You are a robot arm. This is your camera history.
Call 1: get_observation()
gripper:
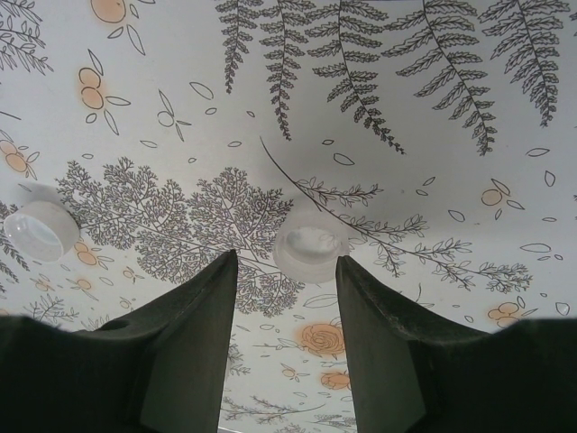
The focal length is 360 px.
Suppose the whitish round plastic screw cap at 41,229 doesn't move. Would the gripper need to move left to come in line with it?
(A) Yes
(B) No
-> A
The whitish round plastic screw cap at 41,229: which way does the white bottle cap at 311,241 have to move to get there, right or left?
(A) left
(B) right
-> A
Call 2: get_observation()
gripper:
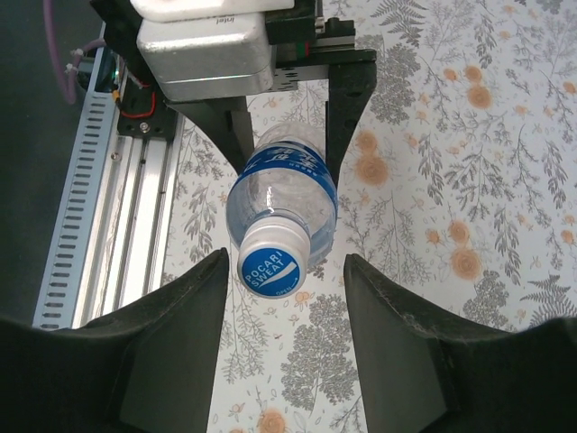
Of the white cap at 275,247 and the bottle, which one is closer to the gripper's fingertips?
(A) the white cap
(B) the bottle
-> A
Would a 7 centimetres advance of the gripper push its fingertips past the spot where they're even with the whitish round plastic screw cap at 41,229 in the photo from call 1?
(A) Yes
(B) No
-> A
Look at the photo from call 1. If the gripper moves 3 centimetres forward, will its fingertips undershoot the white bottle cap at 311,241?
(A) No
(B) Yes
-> A
